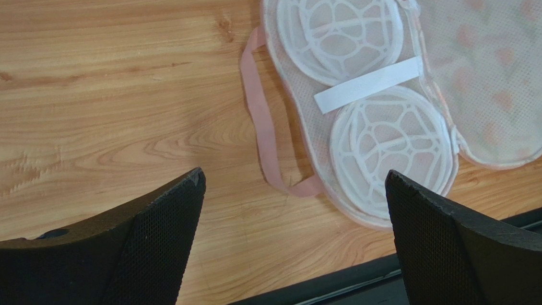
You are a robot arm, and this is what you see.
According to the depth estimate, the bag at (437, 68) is 15.1 inches from the camera.
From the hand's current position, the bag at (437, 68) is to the right.
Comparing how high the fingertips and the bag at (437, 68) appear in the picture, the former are lower.
